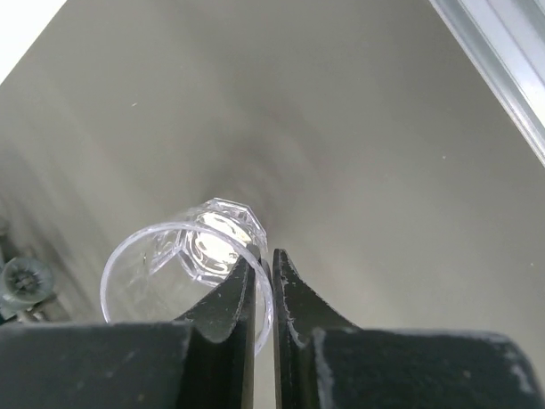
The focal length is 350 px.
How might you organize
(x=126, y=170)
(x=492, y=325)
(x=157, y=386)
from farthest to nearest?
(x=126, y=170) > (x=492, y=325) > (x=157, y=386)

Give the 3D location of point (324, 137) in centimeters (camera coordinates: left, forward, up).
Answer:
(-2.7, 18.2, 3.5)

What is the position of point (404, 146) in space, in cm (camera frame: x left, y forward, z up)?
(-6.6, 17.4, 2.9)

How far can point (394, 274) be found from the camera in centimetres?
18.8

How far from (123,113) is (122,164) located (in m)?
0.03

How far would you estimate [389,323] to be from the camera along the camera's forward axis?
195 millimetres

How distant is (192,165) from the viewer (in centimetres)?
20.3

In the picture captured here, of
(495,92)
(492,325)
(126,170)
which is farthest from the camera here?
(126,170)

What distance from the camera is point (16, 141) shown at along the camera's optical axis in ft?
0.75

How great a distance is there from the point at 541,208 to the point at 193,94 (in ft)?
0.61

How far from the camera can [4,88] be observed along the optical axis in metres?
0.22

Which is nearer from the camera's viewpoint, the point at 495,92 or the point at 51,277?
the point at 495,92

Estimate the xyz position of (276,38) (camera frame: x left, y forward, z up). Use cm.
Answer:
(-0.2, 17.8, 8.4)

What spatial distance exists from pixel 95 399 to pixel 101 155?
21.3cm

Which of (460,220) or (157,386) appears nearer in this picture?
(157,386)

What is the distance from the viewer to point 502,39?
6.17 inches

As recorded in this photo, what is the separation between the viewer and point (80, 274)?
24.0cm

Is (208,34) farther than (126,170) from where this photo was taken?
No

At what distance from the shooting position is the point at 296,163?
0.618 feet

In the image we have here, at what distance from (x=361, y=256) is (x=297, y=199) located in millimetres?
47

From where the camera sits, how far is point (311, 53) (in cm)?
17.5

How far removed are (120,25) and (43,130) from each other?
8.6cm

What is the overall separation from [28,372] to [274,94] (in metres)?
0.17
